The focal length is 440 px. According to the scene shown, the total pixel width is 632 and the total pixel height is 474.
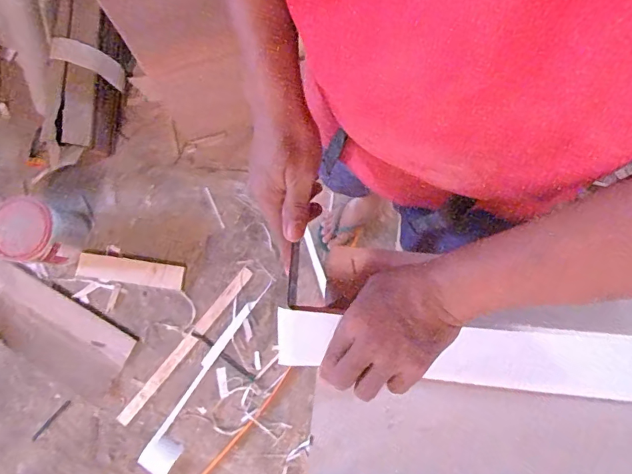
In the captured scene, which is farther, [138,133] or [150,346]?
[138,133]

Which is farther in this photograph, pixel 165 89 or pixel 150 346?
pixel 165 89

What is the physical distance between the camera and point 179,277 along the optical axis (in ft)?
4.19

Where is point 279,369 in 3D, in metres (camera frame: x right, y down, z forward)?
(-0.103, 0.371, 1.223)

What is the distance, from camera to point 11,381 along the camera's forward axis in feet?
4.26

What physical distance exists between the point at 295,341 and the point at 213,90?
1.17 m

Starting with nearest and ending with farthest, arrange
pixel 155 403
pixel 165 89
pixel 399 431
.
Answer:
pixel 399 431
pixel 155 403
pixel 165 89

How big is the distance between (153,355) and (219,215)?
44.7cm

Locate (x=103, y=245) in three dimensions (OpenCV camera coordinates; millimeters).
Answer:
(-642, 27, 1327)

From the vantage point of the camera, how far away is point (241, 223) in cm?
134.7

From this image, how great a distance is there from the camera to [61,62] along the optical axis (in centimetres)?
123.5

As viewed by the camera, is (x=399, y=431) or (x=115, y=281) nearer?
(x=399, y=431)

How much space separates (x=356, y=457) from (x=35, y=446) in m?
1.12

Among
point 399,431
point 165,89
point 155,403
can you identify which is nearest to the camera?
point 399,431

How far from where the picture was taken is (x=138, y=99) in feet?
4.53

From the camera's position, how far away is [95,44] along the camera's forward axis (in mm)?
1304

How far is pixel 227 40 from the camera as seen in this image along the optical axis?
1.39m

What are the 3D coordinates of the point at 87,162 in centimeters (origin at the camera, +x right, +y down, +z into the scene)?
(-68.1, -22.4, 130.9)

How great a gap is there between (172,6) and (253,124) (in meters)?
0.40

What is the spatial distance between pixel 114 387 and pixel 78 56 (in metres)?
0.95

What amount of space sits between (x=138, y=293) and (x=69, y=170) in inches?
16.01

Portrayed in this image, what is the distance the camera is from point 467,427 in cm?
44.2

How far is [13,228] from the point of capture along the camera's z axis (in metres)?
1.15
